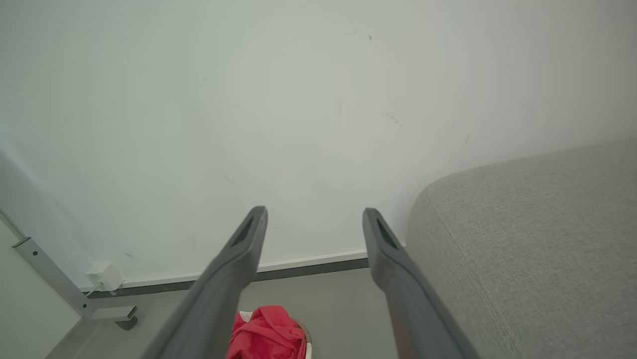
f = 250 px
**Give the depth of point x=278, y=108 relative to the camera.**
Approx. 543mm.

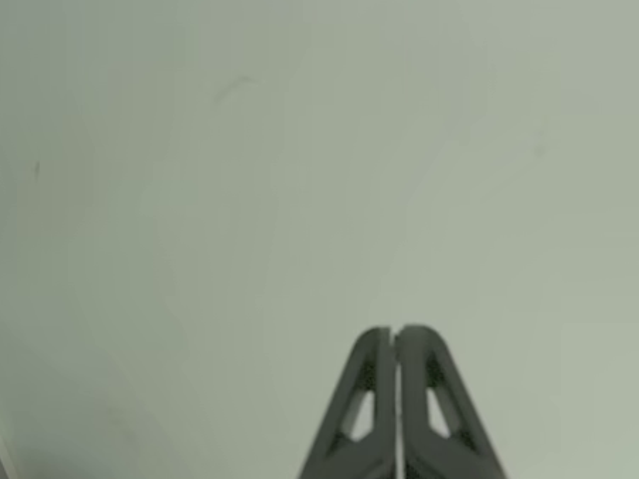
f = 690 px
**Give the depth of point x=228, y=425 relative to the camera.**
Approx. 727mm.

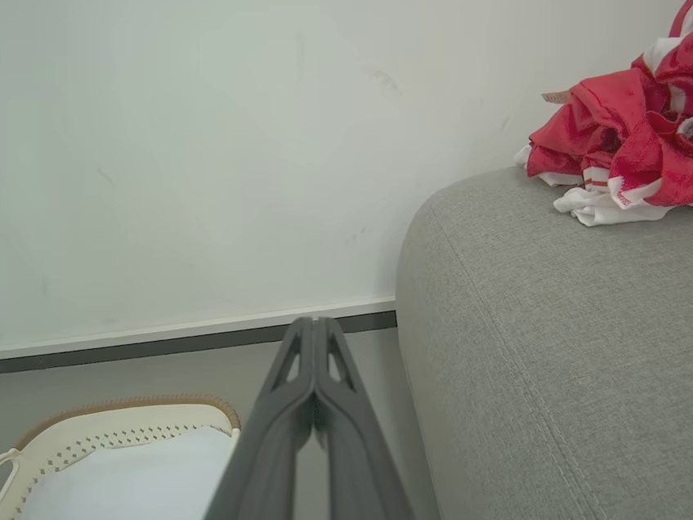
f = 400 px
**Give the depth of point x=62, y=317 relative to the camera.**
Approx. 715mm.

